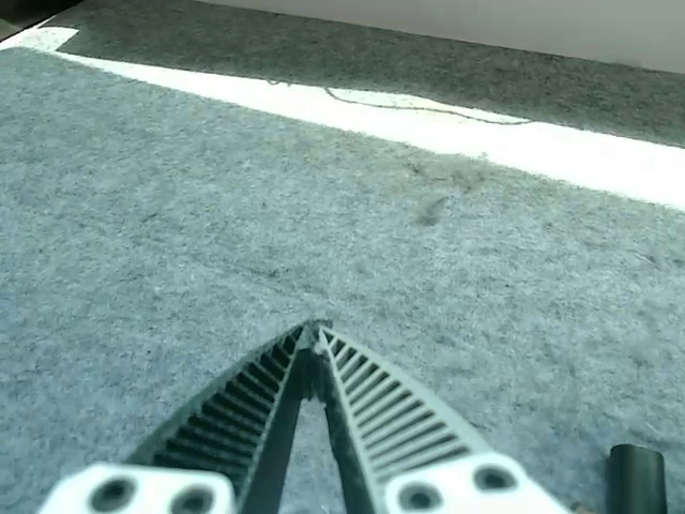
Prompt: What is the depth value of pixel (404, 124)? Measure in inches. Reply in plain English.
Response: In this image, the depth of pixel (404, 124) is roughly 13.5 inches.

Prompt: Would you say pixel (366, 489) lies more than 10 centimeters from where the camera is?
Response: No.

